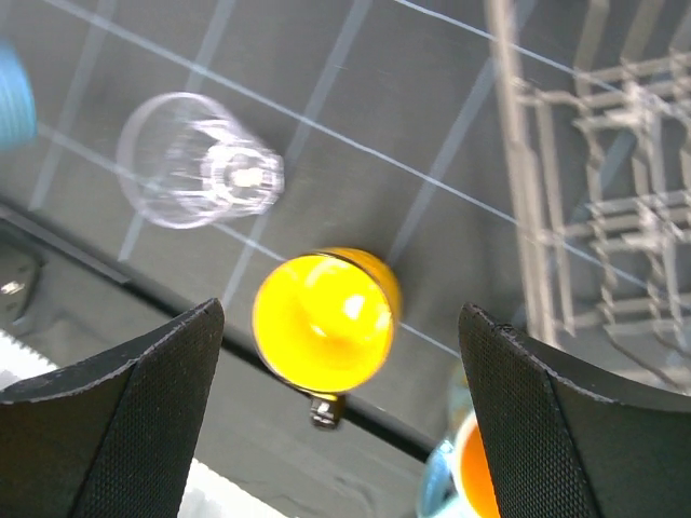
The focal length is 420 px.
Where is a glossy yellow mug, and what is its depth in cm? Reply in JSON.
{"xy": [322, 319], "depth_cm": 32.6}
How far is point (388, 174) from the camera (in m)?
0.32
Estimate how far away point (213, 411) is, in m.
0.37
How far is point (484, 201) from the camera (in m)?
0.31
